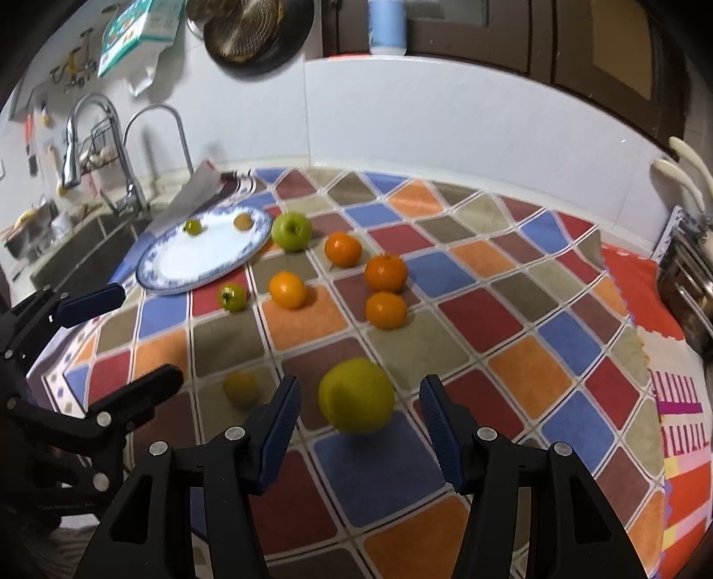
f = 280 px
(1) How do the green apple near [290, 228] and the green fruit near [231, 296] compare, which is closer to the camera?
Solution: green fruit
(2) Edge to edge, how wide is the big yellow-green fruit near [355, 394] (inches)?
Solution: 1.8
(3) Which is nearer in depth, the big yellow-green fruit near [355, 394] or the plate near [179, 262]?
Solution: big yellow-green fruit
